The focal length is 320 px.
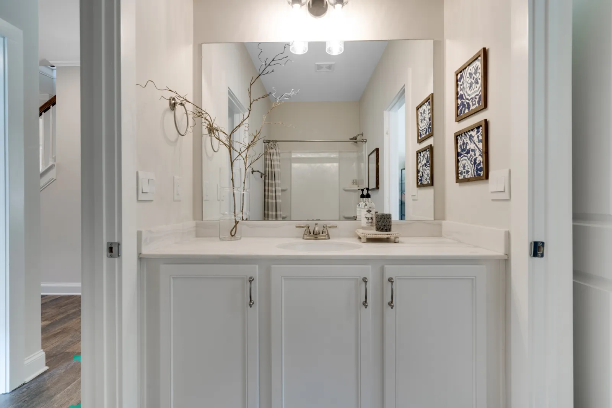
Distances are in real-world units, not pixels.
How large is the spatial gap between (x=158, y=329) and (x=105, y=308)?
23 centimetres

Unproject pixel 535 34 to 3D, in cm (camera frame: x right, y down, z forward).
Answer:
(78, -58, 108)

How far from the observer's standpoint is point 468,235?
60.7 inches

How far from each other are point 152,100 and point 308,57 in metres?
0.94

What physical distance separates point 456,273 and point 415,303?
0.20 metres

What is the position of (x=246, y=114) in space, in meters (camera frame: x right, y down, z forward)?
(-0.35, -0.54, 1.89)

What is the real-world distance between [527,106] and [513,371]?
3.18ft

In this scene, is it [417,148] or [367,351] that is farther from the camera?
[417,148]

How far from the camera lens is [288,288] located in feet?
4.24

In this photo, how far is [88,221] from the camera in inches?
46.2

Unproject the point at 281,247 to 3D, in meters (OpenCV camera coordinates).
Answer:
(-0.12, 0.22, 1.56)

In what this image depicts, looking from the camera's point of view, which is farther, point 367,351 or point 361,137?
point 361,137

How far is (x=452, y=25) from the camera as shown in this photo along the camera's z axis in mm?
1752

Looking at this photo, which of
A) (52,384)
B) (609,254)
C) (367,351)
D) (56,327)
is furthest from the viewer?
(56,327)

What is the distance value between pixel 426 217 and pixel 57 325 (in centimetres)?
303

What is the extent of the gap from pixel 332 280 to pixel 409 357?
43cm

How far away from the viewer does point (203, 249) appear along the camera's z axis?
1.39 meters

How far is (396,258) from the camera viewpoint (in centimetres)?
128

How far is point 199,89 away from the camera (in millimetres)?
1896

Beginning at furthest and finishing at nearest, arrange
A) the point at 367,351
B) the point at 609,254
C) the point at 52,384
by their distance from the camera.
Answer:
the point at 52,384 > the point at 367,351 > the point at 609,254

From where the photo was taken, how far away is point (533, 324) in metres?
1.11

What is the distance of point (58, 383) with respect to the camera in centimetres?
179

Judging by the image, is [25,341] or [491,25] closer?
[491,25]
